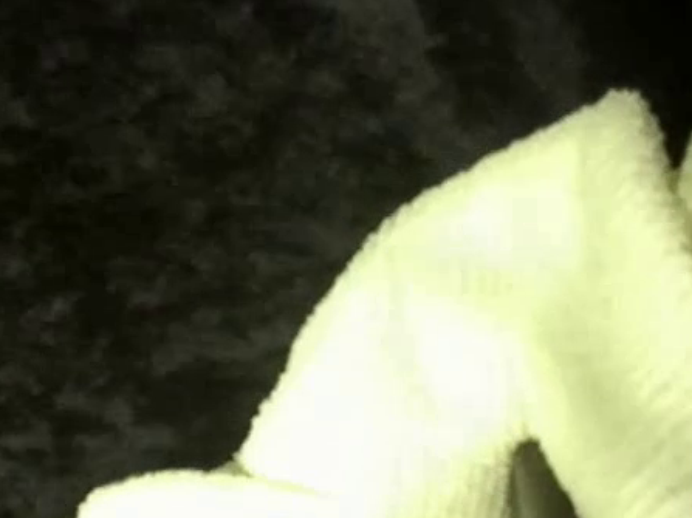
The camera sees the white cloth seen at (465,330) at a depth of 156 mm.
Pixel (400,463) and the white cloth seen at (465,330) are 21 mm apart.
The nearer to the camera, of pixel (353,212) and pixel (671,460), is pixel (671,460).
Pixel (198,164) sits 185 mm from the camera.
